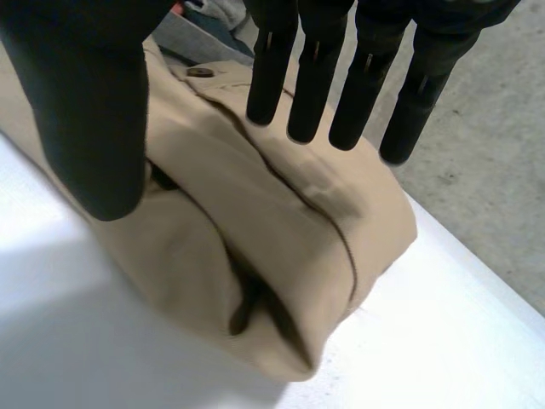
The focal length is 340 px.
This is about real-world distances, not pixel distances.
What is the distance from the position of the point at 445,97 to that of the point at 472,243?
0.905 feet

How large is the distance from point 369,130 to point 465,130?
0.584 feet

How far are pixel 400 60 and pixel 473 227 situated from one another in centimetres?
34.9

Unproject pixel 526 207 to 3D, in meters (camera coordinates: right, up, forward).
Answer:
(0.442, -0.010, 0.571)

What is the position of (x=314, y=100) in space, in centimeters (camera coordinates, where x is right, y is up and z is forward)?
(1.9, 4.3, 14.4)

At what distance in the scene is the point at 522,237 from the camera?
0.58 meters

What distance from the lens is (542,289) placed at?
571mm

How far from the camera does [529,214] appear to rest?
1.869 ft

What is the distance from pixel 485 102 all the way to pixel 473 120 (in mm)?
35

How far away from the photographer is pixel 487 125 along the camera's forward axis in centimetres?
58.8

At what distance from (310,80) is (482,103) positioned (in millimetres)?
591

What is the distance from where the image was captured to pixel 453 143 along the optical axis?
24.42 inches

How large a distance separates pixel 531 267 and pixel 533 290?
0.04 metres

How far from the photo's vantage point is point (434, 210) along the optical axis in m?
0.65

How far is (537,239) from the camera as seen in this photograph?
56.7 cm

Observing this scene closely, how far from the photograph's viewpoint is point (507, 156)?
0.58 metres

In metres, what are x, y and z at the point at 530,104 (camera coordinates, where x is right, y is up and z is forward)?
(0.434, 0.162, 0.553)

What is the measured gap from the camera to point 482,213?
1.990 ft
